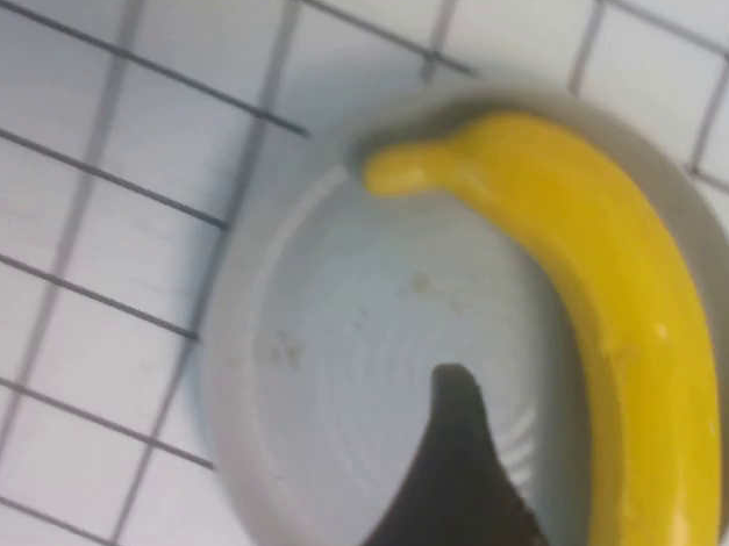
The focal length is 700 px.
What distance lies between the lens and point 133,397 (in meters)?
0.24

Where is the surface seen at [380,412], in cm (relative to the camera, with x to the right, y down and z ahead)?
(0.6, 4.9, 24.7)

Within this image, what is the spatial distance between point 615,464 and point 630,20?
0.15 metres

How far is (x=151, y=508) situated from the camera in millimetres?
247

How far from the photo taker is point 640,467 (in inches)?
8.42

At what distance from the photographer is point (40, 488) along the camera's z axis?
24.5 centimetres

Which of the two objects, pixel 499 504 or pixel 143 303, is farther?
pixel 143 303

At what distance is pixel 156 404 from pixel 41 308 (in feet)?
0.17

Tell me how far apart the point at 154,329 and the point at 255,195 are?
0.06 metres

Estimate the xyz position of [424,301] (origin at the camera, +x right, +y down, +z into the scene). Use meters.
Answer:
(0.021, 0.010, 0.245)

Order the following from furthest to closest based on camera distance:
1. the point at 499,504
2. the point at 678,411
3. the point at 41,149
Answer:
the point at 41,149, the point at 678,411, the point at 499,504

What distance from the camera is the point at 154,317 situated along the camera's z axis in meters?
0.24

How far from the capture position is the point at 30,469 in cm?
24.4

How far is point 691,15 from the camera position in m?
0.25

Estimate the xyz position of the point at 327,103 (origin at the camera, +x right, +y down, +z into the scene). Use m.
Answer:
(-0.012, -0.056, 0.235)

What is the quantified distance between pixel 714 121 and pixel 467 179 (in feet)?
0.32

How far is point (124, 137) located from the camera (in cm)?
23.7

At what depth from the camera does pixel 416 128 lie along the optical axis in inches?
9.39

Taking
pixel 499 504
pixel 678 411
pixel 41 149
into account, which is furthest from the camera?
pixel 41 149

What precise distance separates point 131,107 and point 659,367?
0.610 ft

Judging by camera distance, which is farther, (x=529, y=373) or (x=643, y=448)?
(x=529, y=373)

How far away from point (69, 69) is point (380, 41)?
4.04 inches

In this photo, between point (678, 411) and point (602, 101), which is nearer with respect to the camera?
point (678, 411)
